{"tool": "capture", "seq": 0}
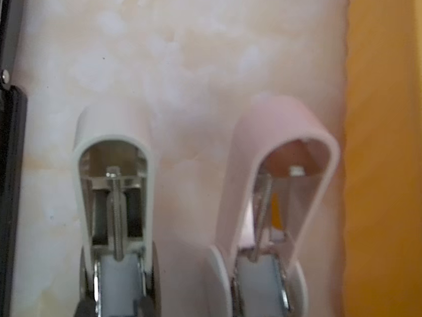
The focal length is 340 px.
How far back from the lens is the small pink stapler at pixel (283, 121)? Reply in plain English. Roughly 0.09 metres.
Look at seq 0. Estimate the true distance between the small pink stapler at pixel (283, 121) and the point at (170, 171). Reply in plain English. 0.07 metres
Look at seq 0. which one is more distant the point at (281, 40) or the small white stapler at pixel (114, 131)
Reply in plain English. The point at (281, 40) sits farther back.
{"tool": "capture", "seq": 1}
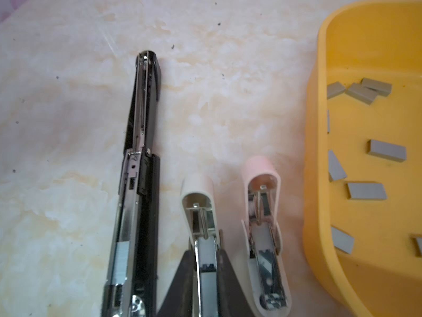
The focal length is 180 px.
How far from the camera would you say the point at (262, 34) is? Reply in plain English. Maybe 0.26 metres.
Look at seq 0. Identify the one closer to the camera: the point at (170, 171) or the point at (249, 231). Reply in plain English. The point at (249, 231) is closer.
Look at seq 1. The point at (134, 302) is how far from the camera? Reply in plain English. Depth: 0.13 metres.
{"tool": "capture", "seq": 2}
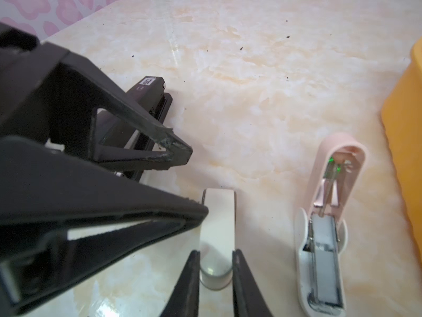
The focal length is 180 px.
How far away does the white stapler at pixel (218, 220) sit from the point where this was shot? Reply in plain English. Looks like 0.11 metres.
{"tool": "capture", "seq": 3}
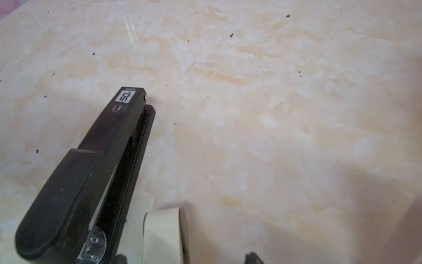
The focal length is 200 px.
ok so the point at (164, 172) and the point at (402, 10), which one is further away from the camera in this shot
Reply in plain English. The point at (402, 10) is further.
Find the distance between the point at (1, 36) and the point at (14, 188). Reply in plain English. Just about 0.31 metres.
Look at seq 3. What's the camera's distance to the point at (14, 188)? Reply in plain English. Its depth is about 0.16 metres.
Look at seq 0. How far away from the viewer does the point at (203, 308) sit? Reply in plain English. It's roughly 0.14 metres from the lens.
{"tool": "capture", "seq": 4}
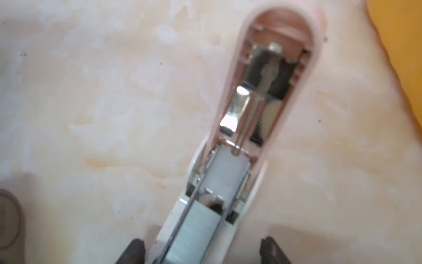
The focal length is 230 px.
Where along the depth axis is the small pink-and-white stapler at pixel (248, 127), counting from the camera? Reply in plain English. About 0.09 metres from the camera.
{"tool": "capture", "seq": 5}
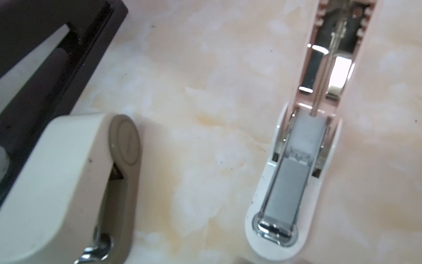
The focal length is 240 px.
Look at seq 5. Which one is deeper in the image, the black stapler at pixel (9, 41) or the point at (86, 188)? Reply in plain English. The farther one is the black stapler at pixel (9, 41).
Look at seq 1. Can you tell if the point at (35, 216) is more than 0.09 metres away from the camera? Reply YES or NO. YES
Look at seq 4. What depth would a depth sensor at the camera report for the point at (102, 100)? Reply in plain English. 0.13 metres from the camera.
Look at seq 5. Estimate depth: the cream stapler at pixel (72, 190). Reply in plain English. Somewhere near 0.09 metres.
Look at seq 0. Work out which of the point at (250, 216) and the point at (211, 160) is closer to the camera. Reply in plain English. The point at (250, 216) is nearer the lens.
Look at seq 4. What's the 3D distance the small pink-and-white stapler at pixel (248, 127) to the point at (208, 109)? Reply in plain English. Best guess: 0.05 metres.
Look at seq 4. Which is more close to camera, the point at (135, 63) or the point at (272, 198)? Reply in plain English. The point at (272, 198) is in front.
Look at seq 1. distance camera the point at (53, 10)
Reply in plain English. It's roughly 0.36 metres from the lens.
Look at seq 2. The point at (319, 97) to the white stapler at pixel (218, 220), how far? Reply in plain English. They're about 0.20 metres apart.
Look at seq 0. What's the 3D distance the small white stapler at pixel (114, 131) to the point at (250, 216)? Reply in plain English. 0.05 metres or so.
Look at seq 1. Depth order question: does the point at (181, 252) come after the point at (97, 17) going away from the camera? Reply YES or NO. NO
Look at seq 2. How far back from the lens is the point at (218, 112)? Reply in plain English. The depth is 0.22 metres.
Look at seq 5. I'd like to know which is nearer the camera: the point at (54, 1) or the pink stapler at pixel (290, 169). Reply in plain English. That would be the pink stapler at pixel (290, 169).
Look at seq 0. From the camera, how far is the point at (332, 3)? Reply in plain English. 0.21 metres.
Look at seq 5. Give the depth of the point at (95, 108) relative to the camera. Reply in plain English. I'd say 0.16 metres.
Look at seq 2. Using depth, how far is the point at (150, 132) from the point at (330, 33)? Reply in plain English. The distance is about 0.34 metres.
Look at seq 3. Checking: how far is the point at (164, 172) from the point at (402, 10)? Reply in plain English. ~0.35 metres
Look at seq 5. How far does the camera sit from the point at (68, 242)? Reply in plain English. The camera is 0.08 metres from the point at (68, 242).
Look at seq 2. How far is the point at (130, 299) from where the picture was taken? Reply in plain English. Approximately 0.13 metres.
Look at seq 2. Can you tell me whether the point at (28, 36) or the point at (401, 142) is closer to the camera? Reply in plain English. I'd say the point at (28, 36).
